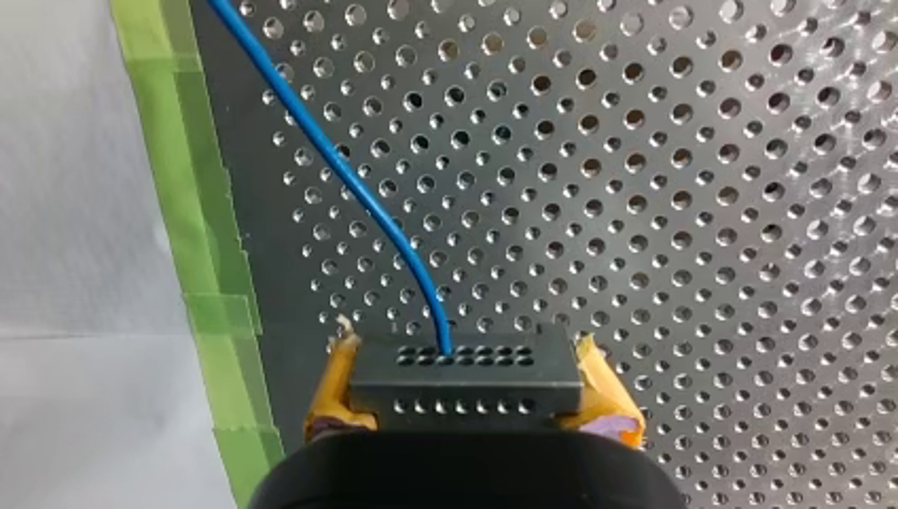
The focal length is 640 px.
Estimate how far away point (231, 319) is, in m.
0.37
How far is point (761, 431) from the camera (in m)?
0.35
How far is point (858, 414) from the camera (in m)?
0.33
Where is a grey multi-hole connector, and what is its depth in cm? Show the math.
Position in the image: (500, 387)
Edge pixels: (349, 385), (578, 375)
Apparent size = sqrt((578 - 349)**2 + (385 - 375)**2) = 229 px
Actual size ~ 4.0 cm
Distance from the camera = focal length * actual size / apparent size = 640 * 4.0 / 229 = 11.2 cm
